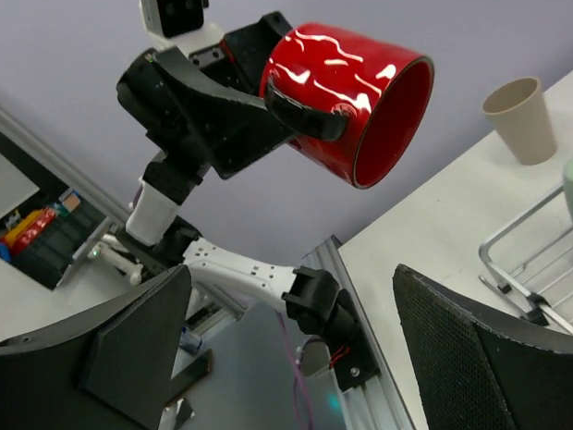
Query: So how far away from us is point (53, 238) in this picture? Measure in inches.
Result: 122.0 in
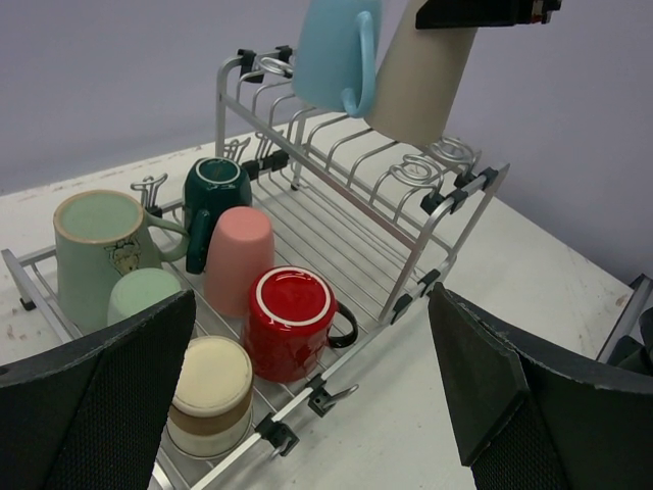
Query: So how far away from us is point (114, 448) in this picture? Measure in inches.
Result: 3.6 in
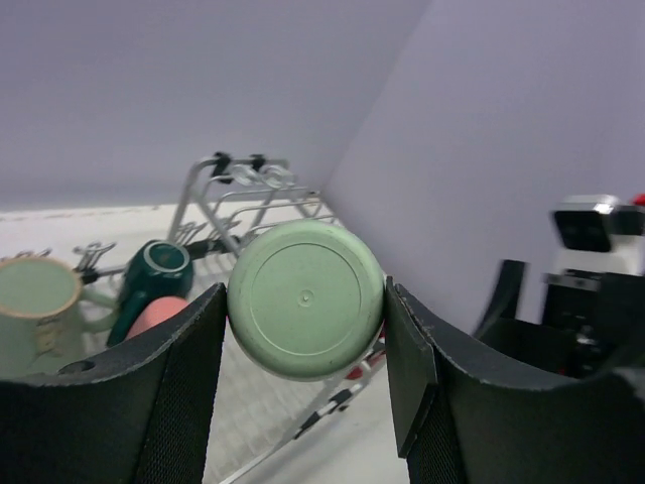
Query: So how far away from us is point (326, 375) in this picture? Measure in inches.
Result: 5.2 in
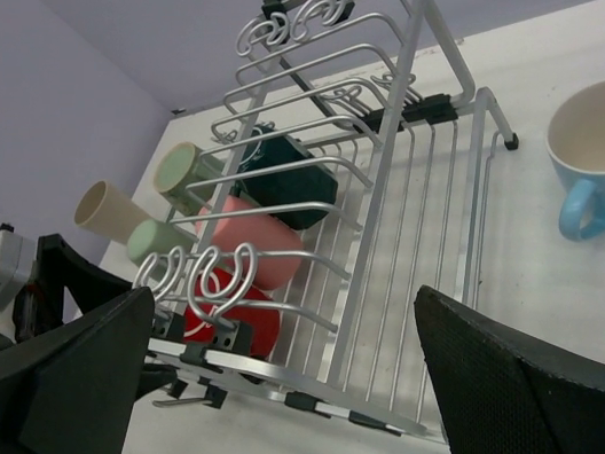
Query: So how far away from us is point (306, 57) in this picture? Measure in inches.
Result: 29.8 in
